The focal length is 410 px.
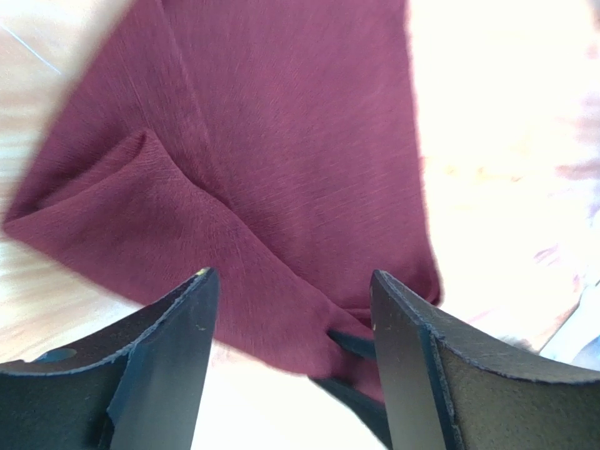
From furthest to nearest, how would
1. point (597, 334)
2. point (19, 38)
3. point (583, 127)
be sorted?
point (597, 334), point (583, 127), point (19, 38)

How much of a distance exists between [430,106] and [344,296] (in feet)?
0.496

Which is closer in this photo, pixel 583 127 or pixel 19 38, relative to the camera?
pixel 19 38

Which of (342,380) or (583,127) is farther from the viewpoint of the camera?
(583,127)

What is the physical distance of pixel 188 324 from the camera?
108 millimetres

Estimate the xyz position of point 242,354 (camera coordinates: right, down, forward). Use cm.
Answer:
(-3.1, 7.1, 22.0)

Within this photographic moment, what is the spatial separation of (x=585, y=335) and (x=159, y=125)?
0.568 m

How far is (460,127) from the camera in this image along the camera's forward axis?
1.051 feet

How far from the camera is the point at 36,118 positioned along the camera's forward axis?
0.150 metres

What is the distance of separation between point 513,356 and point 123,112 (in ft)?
0.535

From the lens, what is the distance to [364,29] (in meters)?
0.243

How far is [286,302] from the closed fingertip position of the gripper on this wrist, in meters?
0.077

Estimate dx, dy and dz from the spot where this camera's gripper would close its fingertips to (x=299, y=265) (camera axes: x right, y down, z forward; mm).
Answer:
(2, 3, 84)

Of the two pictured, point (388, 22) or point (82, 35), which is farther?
point (388, 22)

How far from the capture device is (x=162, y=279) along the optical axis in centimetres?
18.4

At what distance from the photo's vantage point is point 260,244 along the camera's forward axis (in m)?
0.215

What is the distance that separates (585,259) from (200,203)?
55.1cm

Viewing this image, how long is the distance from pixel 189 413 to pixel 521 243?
1.299 ft

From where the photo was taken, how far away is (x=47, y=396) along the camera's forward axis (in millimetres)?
48

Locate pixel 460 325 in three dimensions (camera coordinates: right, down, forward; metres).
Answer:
(0.038, 0.024, 0.095)

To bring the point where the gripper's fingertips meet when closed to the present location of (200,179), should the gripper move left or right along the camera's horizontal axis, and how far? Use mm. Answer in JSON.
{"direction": "left", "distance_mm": 45}

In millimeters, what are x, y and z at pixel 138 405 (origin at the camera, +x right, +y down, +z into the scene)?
(-30, 34, 74)

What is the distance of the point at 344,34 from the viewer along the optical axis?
234 mm

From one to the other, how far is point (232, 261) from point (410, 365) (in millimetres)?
122

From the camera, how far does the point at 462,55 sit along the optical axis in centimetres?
30.9

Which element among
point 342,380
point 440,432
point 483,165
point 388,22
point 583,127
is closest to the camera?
point 440,432

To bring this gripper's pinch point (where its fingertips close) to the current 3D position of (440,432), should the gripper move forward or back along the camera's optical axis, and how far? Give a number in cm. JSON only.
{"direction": "back", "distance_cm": 7.1}
